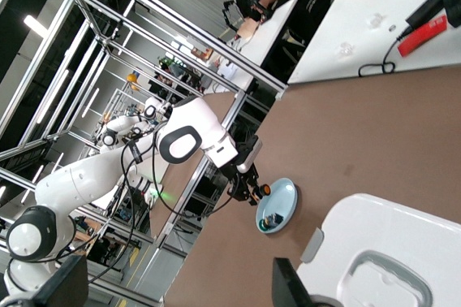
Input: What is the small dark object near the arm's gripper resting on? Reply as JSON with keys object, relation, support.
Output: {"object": "small dark object", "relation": "on", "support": "light blue plate"}
Input: how much do we shift the wrist sideways to center the fingers on the box at pixel (384, 270)
No need to be exact. Write numbers in words.
Output: Two hundred fifty-one millimetres to the right.
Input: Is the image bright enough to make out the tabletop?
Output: Yes, the scene is well lit and the tabletop is clearly visible.
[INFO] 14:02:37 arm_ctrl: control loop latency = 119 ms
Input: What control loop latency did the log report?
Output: The log reported a control loop latency of 119 ms.
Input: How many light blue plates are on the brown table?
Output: Just one.
